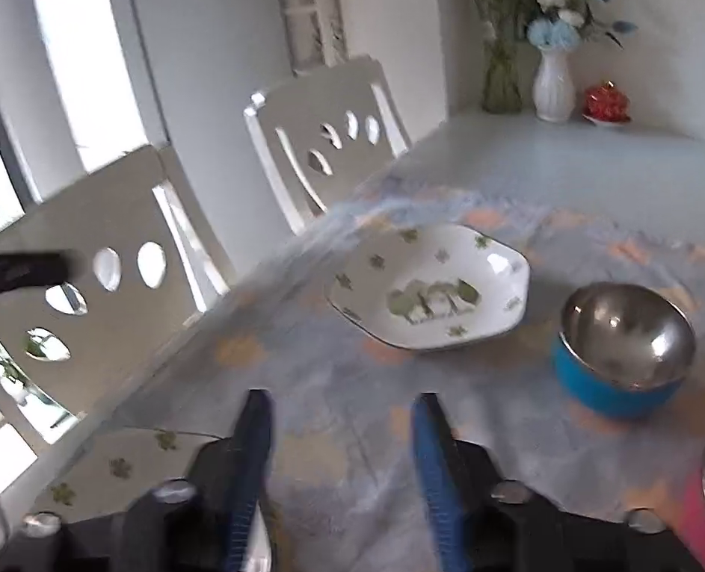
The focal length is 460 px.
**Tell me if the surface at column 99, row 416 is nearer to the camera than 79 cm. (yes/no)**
yes

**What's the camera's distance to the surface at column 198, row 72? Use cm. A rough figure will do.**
About 103 cm from the camera.

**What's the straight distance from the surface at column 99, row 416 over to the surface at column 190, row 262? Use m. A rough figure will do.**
Best guess: 0.26 m.

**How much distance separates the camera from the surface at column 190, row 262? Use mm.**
It's 591 mm away.

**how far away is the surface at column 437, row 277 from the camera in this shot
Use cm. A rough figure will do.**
Roughly 48 cm.

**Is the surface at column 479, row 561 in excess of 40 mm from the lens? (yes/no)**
yes

